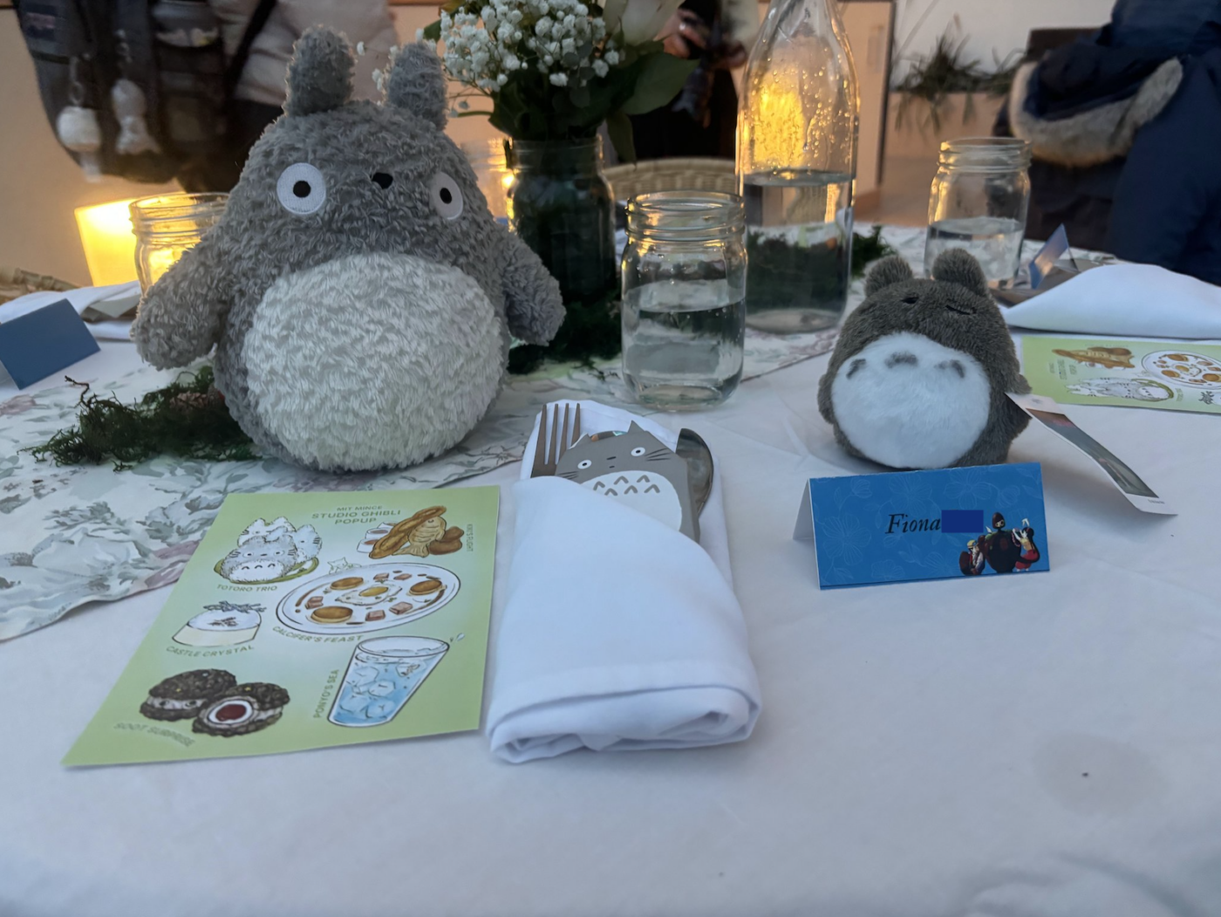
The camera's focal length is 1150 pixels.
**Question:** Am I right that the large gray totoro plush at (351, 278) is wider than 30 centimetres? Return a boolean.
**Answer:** false

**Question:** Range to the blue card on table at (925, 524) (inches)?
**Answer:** 20.7 inches

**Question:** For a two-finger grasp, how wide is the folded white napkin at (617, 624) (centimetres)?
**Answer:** 9.5 centimetres

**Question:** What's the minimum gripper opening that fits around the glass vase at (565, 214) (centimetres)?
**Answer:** 7.4 centimetres

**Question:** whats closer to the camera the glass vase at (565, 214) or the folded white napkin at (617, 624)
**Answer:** the folded white napkin

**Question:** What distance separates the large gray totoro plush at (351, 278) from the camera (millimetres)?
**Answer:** 582 millimetres

